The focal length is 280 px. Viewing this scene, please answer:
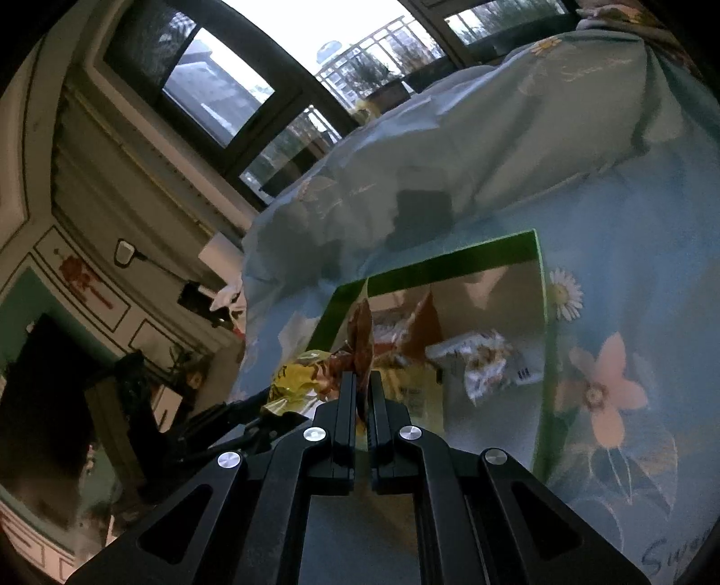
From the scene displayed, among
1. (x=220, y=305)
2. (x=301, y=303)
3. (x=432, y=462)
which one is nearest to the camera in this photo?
(x=432, y=462)

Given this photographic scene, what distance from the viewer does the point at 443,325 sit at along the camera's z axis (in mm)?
297

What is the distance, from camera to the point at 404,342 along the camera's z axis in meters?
0.238

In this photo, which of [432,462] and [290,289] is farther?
[290,289]

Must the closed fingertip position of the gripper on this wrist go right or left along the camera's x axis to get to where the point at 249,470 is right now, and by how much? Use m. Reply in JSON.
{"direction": "left", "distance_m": 0.031}

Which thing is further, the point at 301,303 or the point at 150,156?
the point at 150,156

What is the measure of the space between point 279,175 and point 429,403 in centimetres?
135.0

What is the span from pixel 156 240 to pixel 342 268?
1431 mm

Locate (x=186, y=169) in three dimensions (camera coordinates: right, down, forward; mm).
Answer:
(-860, -692, 1078)

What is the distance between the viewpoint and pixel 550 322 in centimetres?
20.8

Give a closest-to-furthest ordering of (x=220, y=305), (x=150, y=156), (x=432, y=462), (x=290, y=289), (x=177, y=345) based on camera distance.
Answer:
(x=432, y=462) < (x=290, y=289) < (x=220, y=305) < (x=150, y=156) < (x=177, y=345)

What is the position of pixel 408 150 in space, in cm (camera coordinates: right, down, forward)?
(9.0, -27.4, 42.4)

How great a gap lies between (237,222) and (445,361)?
1.368 m

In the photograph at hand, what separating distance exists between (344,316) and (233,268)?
3.192 feet

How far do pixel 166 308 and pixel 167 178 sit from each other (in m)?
1.224

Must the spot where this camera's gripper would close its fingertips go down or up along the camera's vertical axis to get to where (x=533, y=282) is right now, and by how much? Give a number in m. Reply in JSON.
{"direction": "up", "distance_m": 0.060}

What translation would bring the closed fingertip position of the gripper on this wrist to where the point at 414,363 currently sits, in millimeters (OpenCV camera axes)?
(45, 9, 91)

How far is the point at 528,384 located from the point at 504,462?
166mm

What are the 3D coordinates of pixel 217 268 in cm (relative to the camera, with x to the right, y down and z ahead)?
(-63.7, -17.7, 114.5)

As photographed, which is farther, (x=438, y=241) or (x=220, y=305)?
(x=220, y=305)

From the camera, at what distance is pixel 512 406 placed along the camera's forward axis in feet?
0.621

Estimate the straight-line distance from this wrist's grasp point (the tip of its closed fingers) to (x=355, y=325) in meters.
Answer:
0.031

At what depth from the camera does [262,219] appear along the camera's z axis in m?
0.707

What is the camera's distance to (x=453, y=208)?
424mm

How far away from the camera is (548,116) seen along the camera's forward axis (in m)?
0.274

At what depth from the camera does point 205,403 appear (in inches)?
69.75

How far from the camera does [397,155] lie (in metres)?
0.440
